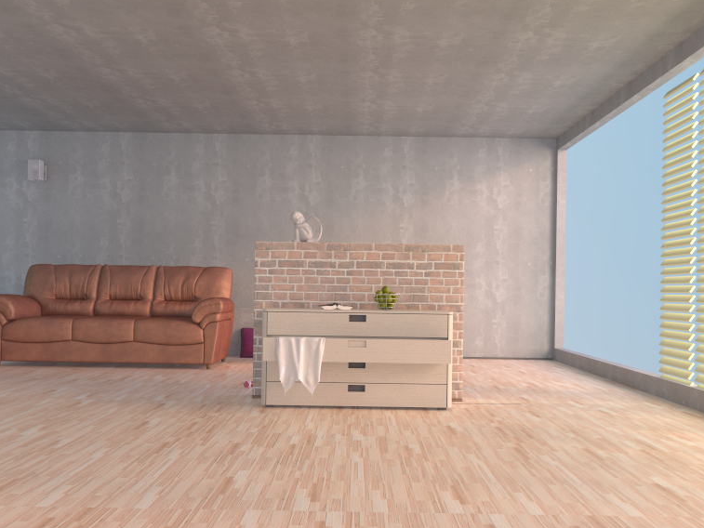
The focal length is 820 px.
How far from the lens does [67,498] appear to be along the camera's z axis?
111 inches

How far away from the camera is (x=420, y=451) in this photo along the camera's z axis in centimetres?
375

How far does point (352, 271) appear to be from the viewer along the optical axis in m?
5.56

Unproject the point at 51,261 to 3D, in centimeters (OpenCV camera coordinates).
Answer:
(-336, -2, 924)

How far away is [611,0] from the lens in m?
4.91

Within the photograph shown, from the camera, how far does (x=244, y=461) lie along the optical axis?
137 inches

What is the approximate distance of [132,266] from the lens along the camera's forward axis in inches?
328

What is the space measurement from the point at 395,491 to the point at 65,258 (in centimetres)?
715

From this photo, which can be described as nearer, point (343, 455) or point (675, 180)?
point (343, 455)

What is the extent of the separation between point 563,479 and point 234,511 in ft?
4.38

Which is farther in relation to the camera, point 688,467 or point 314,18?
point 314,18

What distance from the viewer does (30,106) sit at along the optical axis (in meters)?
8.04

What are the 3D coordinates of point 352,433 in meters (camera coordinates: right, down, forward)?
(0.00, 0.87, 4.20)

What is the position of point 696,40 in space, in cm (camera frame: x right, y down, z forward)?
(225, -146, 544)

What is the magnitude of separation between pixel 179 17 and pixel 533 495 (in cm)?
383

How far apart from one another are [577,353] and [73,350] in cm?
486

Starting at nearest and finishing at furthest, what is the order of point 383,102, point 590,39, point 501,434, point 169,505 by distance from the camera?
point 169,505 → point 501,434 → point 590,39 → point 383,102

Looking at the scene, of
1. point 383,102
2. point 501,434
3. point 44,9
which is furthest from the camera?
point 383,102

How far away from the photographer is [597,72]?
21.3 feet

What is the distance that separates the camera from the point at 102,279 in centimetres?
822

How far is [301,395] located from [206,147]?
488 centimetres

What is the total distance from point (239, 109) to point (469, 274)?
3.12m

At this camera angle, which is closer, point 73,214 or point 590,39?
point 590,39
